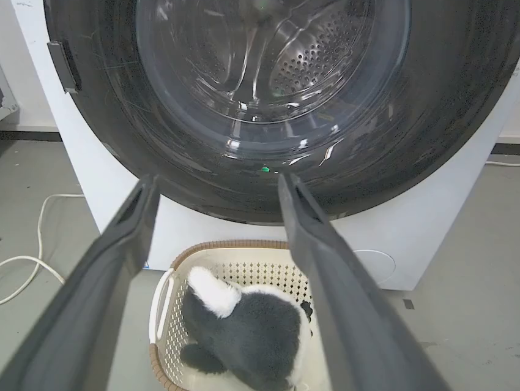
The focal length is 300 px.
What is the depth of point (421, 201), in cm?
42.7
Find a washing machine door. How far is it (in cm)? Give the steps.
Location: (450, 105)
Edge pixels: (71, 88), (503, 88)
Size in the image = 503 - 71 = 432 px
Actual size ≈ 46.7 cm
Distance = focal length · actual size / size in the image = 300 · 46.7 / 432 = 32.4 cm
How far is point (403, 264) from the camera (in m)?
0.513
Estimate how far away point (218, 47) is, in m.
0.380
